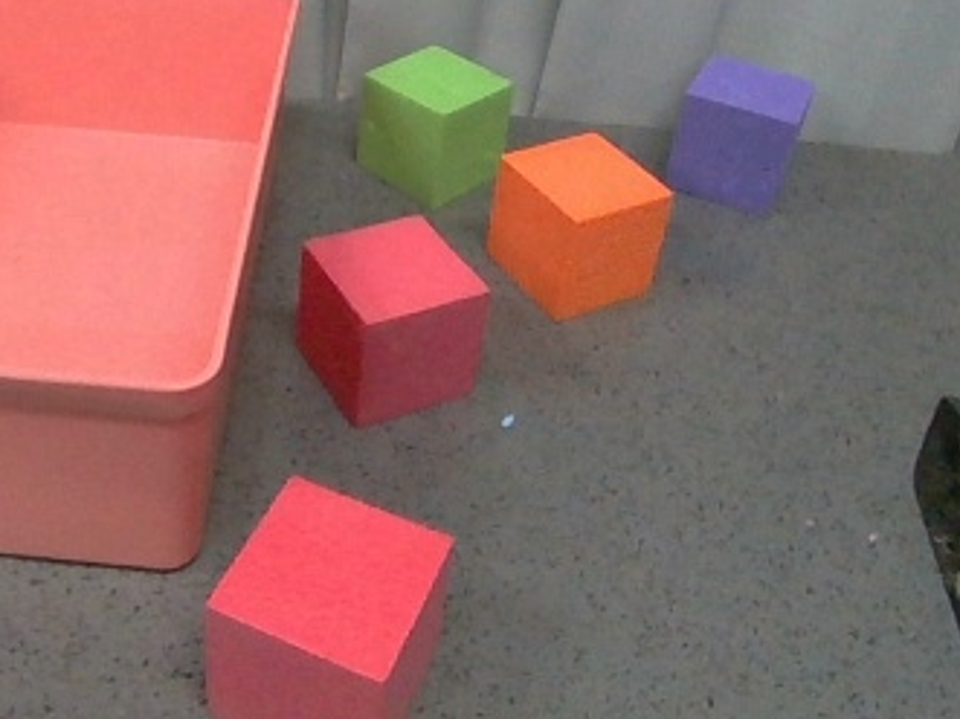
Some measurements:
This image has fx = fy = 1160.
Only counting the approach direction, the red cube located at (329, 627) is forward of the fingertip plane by 15.5 centimeters.
